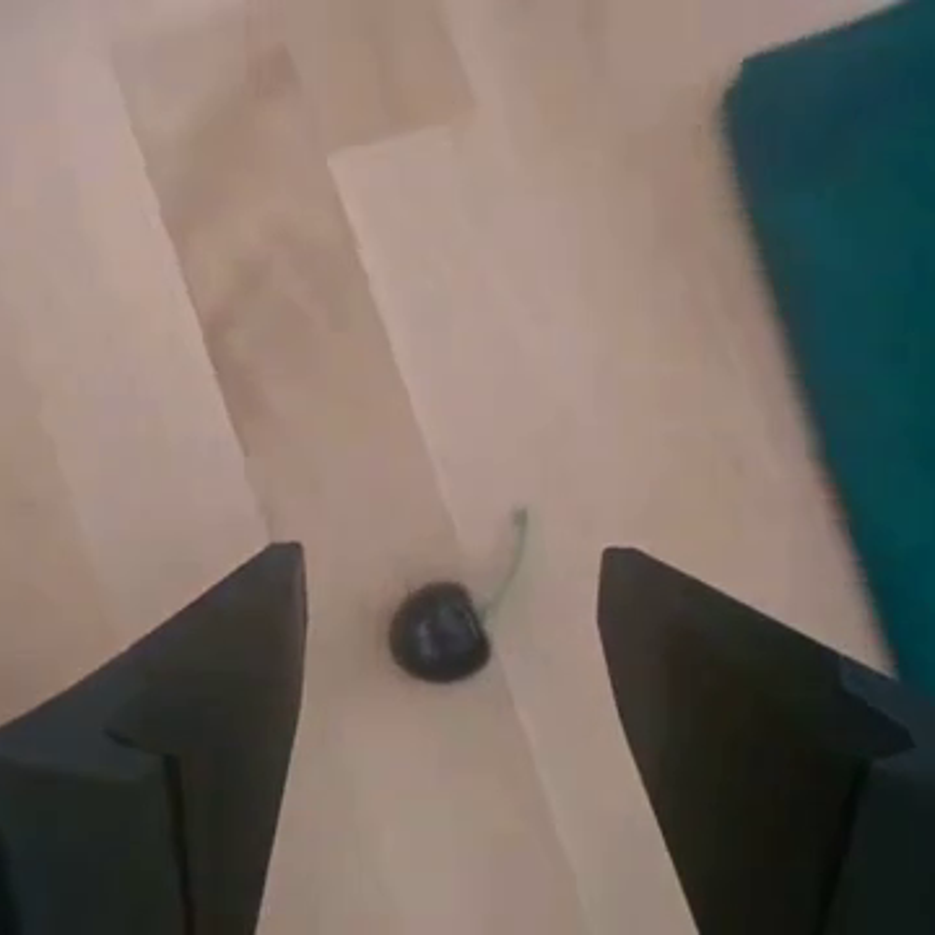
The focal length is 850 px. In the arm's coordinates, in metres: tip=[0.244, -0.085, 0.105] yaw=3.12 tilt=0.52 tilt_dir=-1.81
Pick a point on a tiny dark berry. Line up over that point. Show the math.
Tiny dark berry: at (440, 632)
Spot straight below the gripper: (352, 600)
Gap right in the image ≈ 0.020 m
Gap up in the image ≈ -0.007 m
Image right, in the arm's axes = (cos(yaw), sin(yaw)) = (cos(3.12), sin(3.12)) = (-1.000, 0.022)
Image up, in the arm's axes = (-sin(yaw), cos(yaw)) = (-0.022, -1.000)
Move = gap right × image right + gap up × image up = 0.020 × (-1.000, 0.022) + (-0.007) × (-0.022, -1.000) = (-0.020, 0.007) m
Target = tip + move = (0.244, -0.085) + (-0.020, 0.007) = (0.224, -0.078) m
Length of the move = √((-0.020)² + 0.007²) = 0.021 m
Lined up already (within 0.02 m)? 0.021 ≥ 0.02, so no
